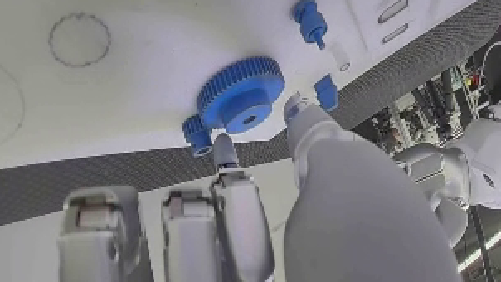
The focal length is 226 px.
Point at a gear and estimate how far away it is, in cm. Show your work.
Location: (238, 93)
Endpoints: (198, 117), (283, 75)
Size in pixels = √((283 − 198)² + (117 − 75)²) = 95 px
Real size ≈ 5.7 cm
Depth = focal length × real size ÷ size in pixels = 226 × 5.7 ÷ 95 = 13.6 cm
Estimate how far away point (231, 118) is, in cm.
13.3
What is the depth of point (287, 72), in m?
0.162
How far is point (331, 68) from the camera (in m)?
0.193
